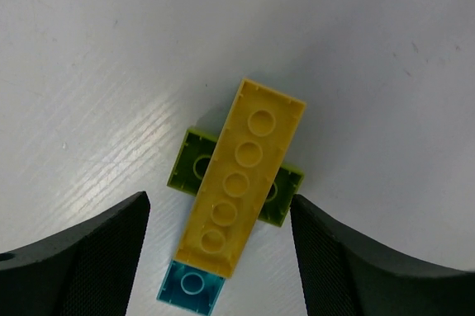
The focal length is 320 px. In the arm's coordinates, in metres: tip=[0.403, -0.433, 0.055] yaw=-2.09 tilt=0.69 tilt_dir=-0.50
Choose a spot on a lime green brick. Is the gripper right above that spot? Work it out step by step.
Lime green brick: pixel (188, 163)
Going straight down, the gripper lands at: (218, 198)
Gap right in the image ≈ -0.016 m
Gap up in the image ≈ 0.014 m
Image right, in the arm's axes = (cos(yaw), sin(yaw)) = (cos(-2.09), sin(-2.09)) = (-0.496, -0.868)
Image up, in the arm's axes = (-sin(yaw), cos(yaw)) = (0.868, -0.496)
Move = gap right · image right + gap up · image up = -0.016 · (-0.496, -0.868) + 0.014 · (0.868, -0.496) = (0.020, 0.007) m
New position = tip + move = (0.403, -0.433) + (0.020, 0.007) = (0.423, -0.426) m
Distance to move = √(0.020² + 0.007²) = 0.021 m
Lined up (within 0.02 m)? 0.021 ≥ 0.02, so no
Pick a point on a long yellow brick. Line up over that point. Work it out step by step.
Long yellow brick: pixel (239, 177)
Going straight down, the gripper lands at: (218, 198)
Gap right in the image ≈ 0.009 m
Gap up in the image ≈ 0.012 m
Image right, in the arm's axes = (cos(yaw), sin(yaw)) = (cos(-2.09), sin(-2.09)) = (-0.496, -0.868)
Image up, in the arm's axes = (-sin(yaw), cos(yaw)) = (0.868, -0.496)
Move = gap right · image right + gap up · image up = 0.009 · (-0.496, -0.868) + 0.012 · (0.868, -0.496) = (0.006, -0.014) m
New position = tip + move = (0.403, -0.433) + (0.006, -0.014) = (0.409, -0.447) m
Distance to move = √(0.006² + (-0.014)²) = 0.015 m
Lined up before the move (within 0.02 m)? 0.015 < 0.02, so yes
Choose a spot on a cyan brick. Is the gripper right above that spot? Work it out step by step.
Cyan brick: pixel (188, 286)
Going straight down, the gripper lands at: (218, 198)
Gap right in the image ≈ -0.016 m
Gap up in the image ≈ -0.051 m
Image right, in the arm's axes = (cos(yaw), sin(yaw)) = (cos(-2.09), sin(-2.09)) = (-0.496, -0.868)
Image up, in the arm's axes = (-sin(yaw), cos(yaw)) = (0.868, -0.496)
Move = gap right · image right + gap up · image up = -0.016 · (-0.496, -0.868) + (-0.051) · (0.868, -0.496) = (-0.036, 0.039) m
New position = tip + move = (0.403, -0.433) + (-0.036, 0.039) = (0.367, -0.394) m
Distance to move = √((-0.036)² + 0.039²) = 0.053 m
Lined up (within 0.02 m)? 0.053 ≥ 0.02, so no
